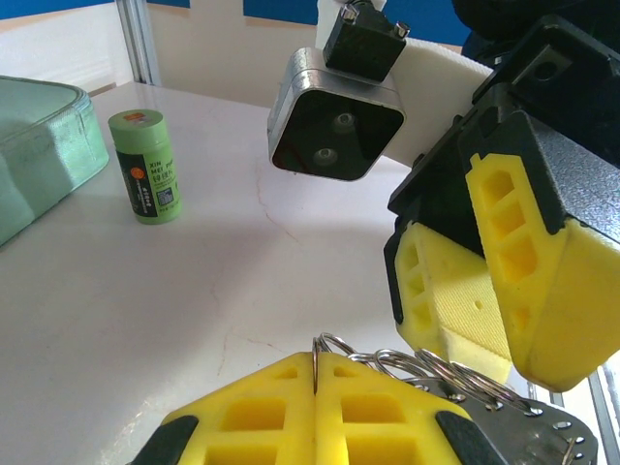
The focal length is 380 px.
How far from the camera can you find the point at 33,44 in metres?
0.598

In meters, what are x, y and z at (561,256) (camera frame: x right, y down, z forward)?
(0.056, 0.005, 0.084)

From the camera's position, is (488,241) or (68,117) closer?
(488,241)

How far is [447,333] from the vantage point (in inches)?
4.74

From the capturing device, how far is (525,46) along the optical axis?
119 millimetres

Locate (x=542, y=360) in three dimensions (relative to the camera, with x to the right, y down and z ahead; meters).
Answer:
(0.054, 0.030, 0.088)

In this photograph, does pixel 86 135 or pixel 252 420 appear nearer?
pixel 252 420

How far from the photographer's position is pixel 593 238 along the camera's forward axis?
0.083m

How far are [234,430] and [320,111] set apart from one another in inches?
3.84

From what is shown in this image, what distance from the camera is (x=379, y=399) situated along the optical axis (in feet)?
0.234

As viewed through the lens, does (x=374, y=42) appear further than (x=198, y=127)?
No

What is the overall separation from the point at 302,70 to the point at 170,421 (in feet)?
0.347

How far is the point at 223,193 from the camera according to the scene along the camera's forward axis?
1.495 feet

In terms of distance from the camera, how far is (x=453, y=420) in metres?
0.062

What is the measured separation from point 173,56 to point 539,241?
849 mm

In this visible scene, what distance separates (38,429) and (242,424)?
0.243 m

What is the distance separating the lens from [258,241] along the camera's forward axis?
0.390 m

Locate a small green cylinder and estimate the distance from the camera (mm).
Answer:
[145, 167], 359 mm
